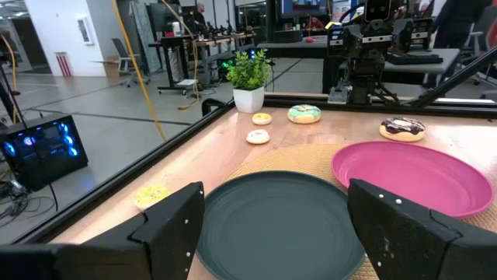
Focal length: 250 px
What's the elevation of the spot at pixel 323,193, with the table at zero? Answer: 0.8 inches.
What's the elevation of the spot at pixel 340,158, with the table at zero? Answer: 0.8 inches.
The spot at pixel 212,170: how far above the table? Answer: 0.0 inches.
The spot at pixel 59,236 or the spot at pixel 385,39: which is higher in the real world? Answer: The spot at pixel 385,39.
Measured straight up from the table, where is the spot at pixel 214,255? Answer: 0.6 inches.
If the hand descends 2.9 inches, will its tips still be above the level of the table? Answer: Yep.
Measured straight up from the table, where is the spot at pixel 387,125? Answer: 0.7 inches.
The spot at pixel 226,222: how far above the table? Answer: 0.6 inches.
